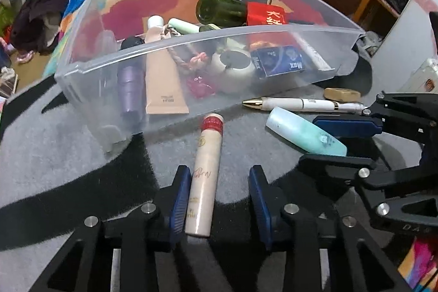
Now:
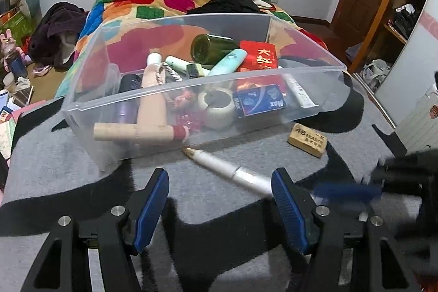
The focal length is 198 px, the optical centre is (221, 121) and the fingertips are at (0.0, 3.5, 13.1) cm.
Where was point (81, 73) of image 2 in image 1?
[75, 39]
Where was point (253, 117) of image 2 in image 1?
[273, 78]
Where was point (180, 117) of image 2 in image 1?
[193, 81]
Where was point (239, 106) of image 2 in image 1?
[259, 65]
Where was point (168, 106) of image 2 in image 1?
[179, 70]
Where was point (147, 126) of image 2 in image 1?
[159, 92]
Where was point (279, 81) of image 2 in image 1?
[293, 43]
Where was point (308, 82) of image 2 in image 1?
[322, 45]
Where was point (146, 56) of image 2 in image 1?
[144, 21]
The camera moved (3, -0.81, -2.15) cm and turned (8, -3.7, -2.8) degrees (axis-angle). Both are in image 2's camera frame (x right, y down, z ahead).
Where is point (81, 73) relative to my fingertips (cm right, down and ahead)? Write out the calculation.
Match in image 1: (75, 39)
Lens distortion: too large to triangulate
Depth ≈ 12.8 cm
Right of the camera ≈ -11.4 cm
Down from the camera ≈ -3.9 cm
From the fingertips = (right, down, depth) - fingertips = (-11.4, -3.9, 12.8) - (0.0, 3.5, 13.1) = (-11.4, -7.4, -0.3) cm
Between the fingers? no
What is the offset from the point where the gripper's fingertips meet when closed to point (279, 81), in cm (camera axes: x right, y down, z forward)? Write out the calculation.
Match in image 1: (293, 43)
Lens distortion: too large to triangulate
Depth ≈ 15.5 cm
Right of the camera ≈ 4.8 cm
Down from the camera ≈ -3.3 cm
From the fingertips = (right, down, depth) - fingertips = (4.8, -3.3, 15.5) - (0.0, 3.5, 13.1) = (4.8, -6.8, 2.4) cm
Between the fingers? no
